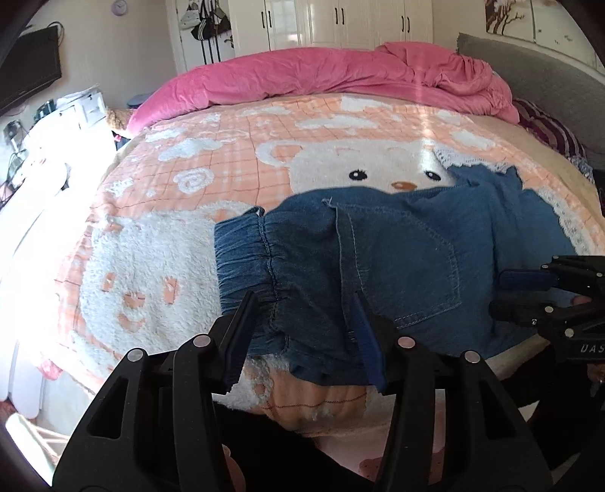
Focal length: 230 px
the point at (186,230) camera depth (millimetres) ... 229
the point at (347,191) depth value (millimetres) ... 190
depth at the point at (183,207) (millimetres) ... 267
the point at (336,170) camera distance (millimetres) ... 309
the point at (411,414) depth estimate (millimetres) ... 43
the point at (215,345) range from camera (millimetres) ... 72
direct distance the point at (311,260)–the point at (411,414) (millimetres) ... 107
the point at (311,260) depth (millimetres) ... 142
